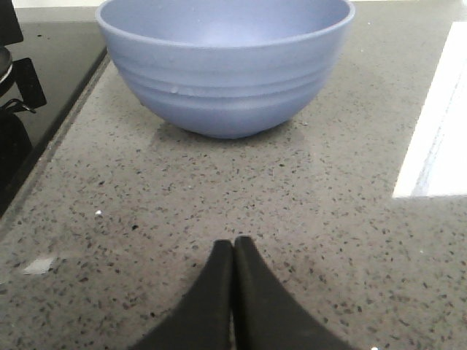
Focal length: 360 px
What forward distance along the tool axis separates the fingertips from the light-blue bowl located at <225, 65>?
Still 0.075 m.

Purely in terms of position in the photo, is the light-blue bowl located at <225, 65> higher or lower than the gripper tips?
The light-blue bowl located at <225, 65> is higher in the photo.

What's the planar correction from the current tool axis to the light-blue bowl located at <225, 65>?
It's 0.004 m left and 0.057 m up in the gripper's frame.

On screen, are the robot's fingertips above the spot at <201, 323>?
Yes.

